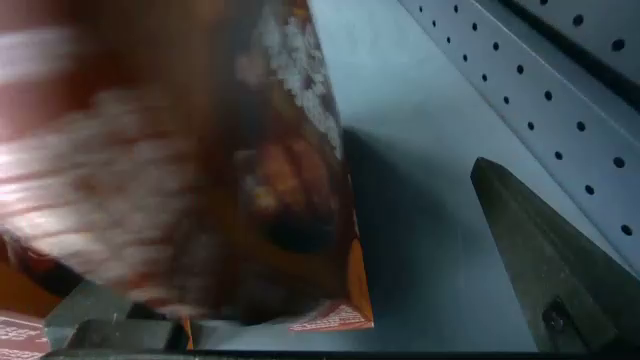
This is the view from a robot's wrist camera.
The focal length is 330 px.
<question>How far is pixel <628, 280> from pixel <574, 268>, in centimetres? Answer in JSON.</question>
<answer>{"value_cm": 1.0}</answer>
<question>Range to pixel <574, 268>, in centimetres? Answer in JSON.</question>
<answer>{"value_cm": 7.4}</answer>
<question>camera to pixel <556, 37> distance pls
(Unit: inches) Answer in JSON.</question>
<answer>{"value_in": 7.5}</answer>
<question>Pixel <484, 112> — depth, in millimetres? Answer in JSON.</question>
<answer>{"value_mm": 235}</answer>
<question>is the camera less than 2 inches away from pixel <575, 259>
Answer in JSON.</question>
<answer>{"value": false}</answer>
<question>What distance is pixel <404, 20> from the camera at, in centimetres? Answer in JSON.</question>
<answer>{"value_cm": 30.7}</answer>
